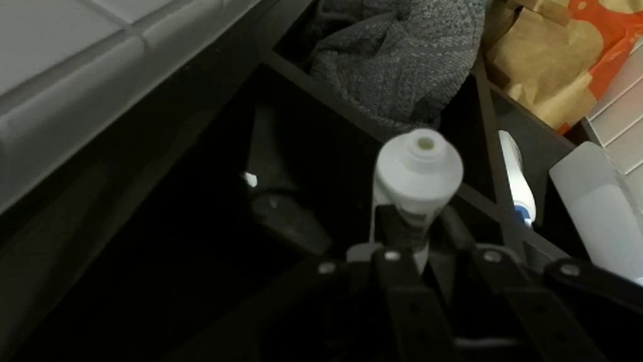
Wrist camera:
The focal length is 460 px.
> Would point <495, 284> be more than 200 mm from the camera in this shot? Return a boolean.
false
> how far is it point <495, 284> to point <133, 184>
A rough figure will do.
129 mm
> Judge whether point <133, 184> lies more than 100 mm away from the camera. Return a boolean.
true
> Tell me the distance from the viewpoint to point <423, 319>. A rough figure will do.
93 mm
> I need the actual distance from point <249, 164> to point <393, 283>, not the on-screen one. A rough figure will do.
232 mm
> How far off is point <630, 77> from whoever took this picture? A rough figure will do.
668 mm
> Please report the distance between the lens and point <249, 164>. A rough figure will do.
328 mm
